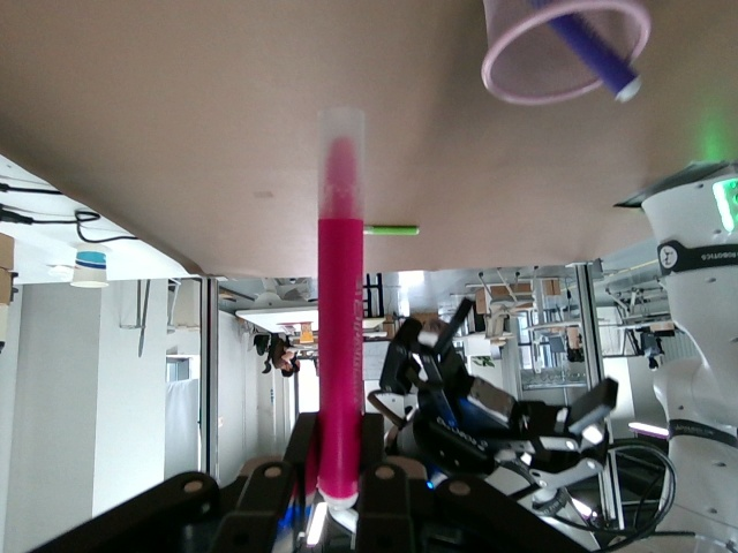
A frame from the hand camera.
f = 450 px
<question>How wide do my fingers need to spread to hold the magenta pen (cm)? Return JSON.</question>
<answer>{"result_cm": 1.4}</answer>
<question>Give an estimate of the overall length of the magenta pen. (in cm) Return JSON.</question>
<answer>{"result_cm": 12.4}</answer>
<question>How far from the camera would you say the magenta pen is (cm)? Return JSON.</question>
<answer>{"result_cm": 13.8}</answer>
